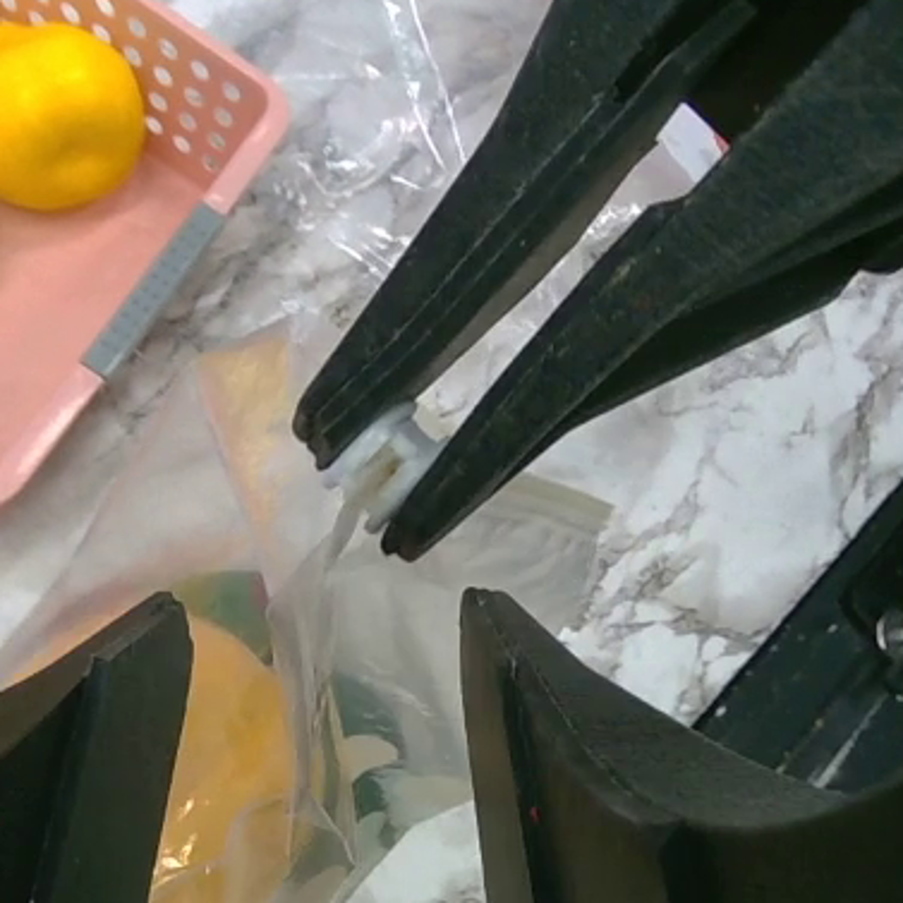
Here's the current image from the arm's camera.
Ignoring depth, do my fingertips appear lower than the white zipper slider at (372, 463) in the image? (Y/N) Y
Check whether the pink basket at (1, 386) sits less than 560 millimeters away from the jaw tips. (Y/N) Y
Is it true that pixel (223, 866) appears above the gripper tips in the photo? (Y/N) N
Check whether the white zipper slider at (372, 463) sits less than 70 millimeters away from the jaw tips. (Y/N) Y
